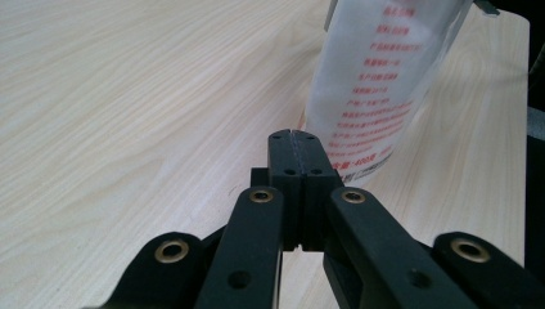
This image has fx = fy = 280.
Q: Camera-to-surface at (x=492, y=121) range?
A: ~0.258 m
Q: What depth would a depth sensor at the camera report for the surface at (x=490, y=133)?
A: ~0.247 m
Q: does the surface at (x=116, y=76) sit further than 0.6 m away from the lens
Write 1 for yes and 0 for no.
A: 0
